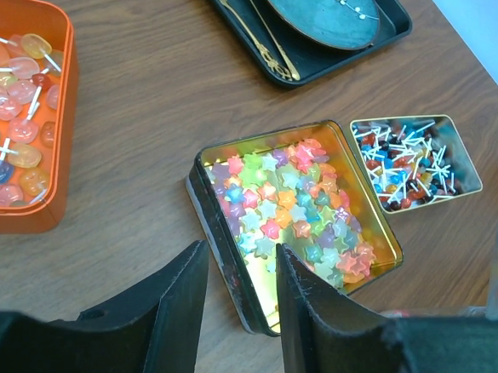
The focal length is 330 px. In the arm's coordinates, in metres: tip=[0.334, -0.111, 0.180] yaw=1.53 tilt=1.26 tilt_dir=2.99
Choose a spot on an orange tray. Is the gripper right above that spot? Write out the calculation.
Orange tray: pixel (9, 14)
Spot straight below the gripper: (182, 291)
Offset right in the image: about -0.172 m
Offset up in the image: about 0.214 m
Image right, in the arm's axes = (cos(yaw), sin(yaw)) = (cos(1.53), sin(1.53)) = (0.041, 0.999)
Image up, in the arm's axes = (-sin(yaw), cos(yaw)) = (-0.999, 0.041)
Move = offset right * image right + offset up * image up = -0.172 * (0.041, 0.999) + 0.214 * (-0.999, 0.041) = (-0.221, -0.163) m
Goal = tip + move = (0.334, -0.111) + (-0.221, -0.163) = (0.113, -0.274) m
Length of the move = sqrt((-0.221)^2 + (-0.163)^2) = 0.275 m
Lined up (within 0.02 m)? 0.275 >= 0.02, so no
